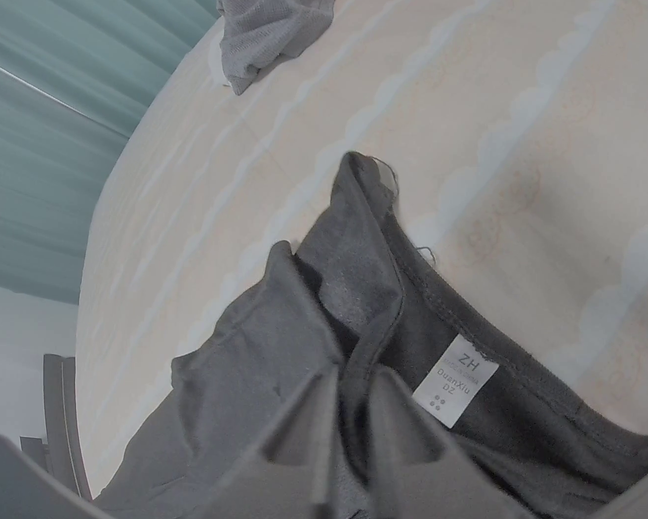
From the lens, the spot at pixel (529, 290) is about 3.0 inches away.
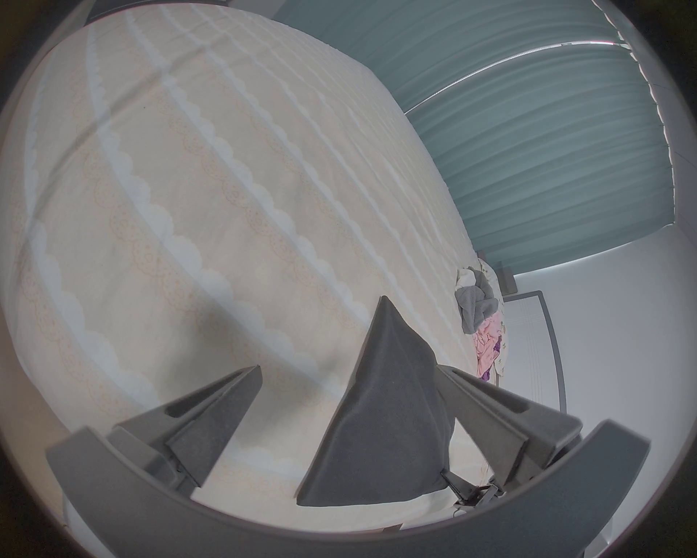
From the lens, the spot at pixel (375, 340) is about 7.3 inches away.
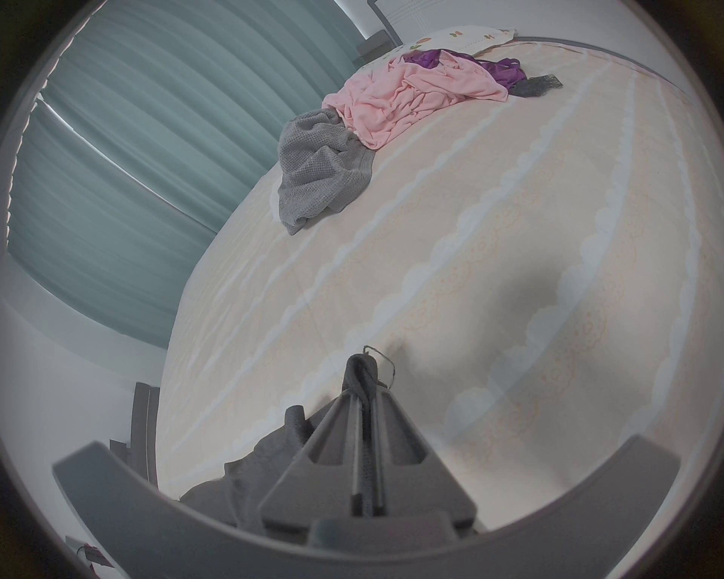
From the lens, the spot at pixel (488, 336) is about 3.5 inches away.
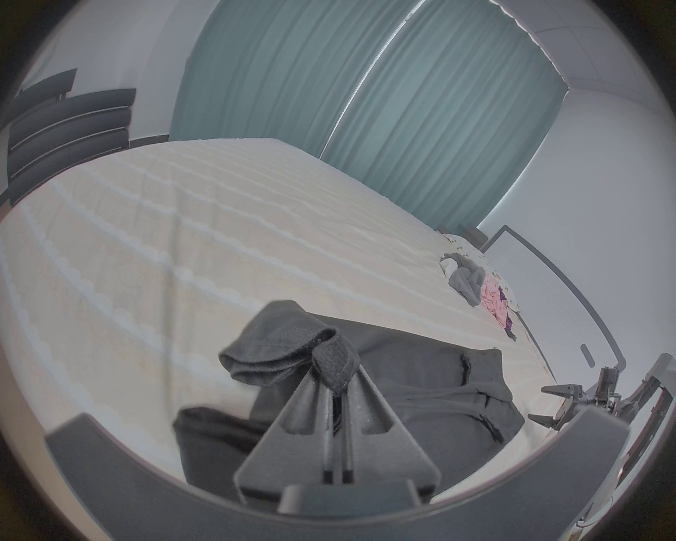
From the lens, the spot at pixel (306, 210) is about 15.9 inches away.
